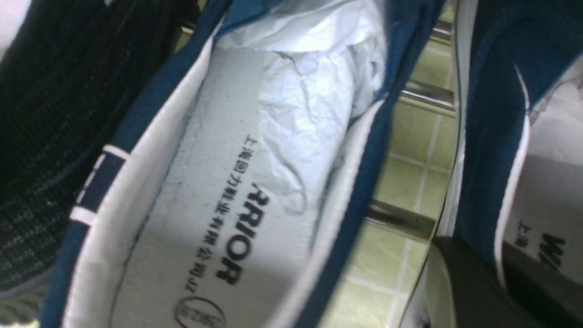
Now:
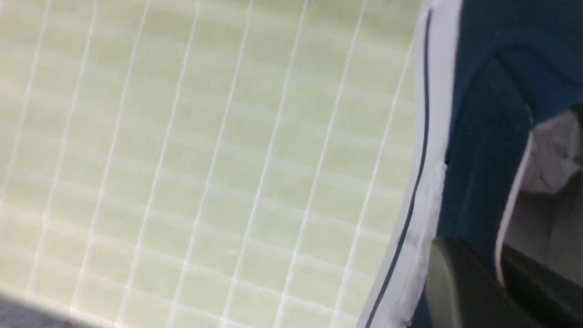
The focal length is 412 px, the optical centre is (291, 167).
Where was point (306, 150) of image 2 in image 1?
out of view
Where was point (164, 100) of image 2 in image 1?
out of view
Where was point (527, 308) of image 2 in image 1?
on the gripper
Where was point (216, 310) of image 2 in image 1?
out of view
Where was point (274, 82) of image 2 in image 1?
out of view
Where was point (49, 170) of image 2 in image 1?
out of view
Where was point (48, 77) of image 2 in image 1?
out of view
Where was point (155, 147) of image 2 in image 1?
out of view
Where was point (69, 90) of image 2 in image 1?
out of view
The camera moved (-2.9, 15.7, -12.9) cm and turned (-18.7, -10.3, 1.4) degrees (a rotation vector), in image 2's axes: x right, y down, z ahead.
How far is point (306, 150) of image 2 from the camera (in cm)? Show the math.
Match in image 1: out of view, so can't triangulate
Depth by eye ≈ 37.2 cm
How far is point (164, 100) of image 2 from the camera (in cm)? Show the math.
Match in image 1: out of view, so can't triangulate
Depth by eye ≈ 38.7 cm
